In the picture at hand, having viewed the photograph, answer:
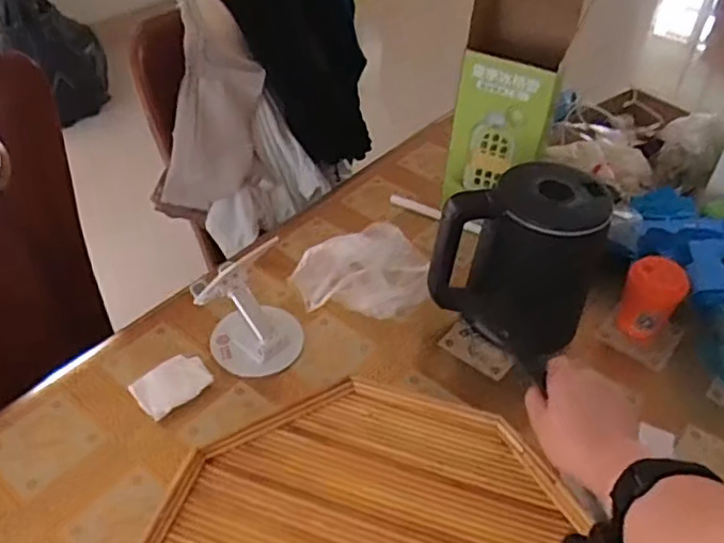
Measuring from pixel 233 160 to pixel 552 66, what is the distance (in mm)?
517

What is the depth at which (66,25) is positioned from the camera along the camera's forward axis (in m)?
2.358

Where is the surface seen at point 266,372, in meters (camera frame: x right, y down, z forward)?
(-0.098, 0.103, 0.674)

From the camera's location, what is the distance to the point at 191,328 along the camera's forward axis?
71.4 centimetres

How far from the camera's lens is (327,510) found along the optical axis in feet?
1.772

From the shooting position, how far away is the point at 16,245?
2.888ft

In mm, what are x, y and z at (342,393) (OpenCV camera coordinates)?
(-18, 114, 615)

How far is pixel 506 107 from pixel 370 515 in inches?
17.96

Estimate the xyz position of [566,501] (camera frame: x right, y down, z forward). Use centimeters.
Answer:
(17.0, 19.1, 54.6)

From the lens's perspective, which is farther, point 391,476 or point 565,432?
point 391,476

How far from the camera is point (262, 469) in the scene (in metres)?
0.564

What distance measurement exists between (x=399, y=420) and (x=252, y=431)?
13.3 centimetres

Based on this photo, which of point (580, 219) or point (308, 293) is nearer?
point (580, 219)

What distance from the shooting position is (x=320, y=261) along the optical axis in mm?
716

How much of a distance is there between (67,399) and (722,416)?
650 millimetres

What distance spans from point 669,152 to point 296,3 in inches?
22.61

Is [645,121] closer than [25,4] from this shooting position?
Yes

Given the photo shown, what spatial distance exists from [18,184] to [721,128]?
93.3 cm

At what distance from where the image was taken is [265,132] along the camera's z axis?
3.434ft

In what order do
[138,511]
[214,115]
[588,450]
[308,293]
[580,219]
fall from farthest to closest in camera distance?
[214,115] → [308,293] → [580,219] → [138,511] → [588,450]

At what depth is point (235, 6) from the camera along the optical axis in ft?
3.240

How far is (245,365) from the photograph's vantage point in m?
0.676

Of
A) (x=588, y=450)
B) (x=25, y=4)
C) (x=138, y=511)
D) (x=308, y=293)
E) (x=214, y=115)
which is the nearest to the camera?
(x=588, y=450)
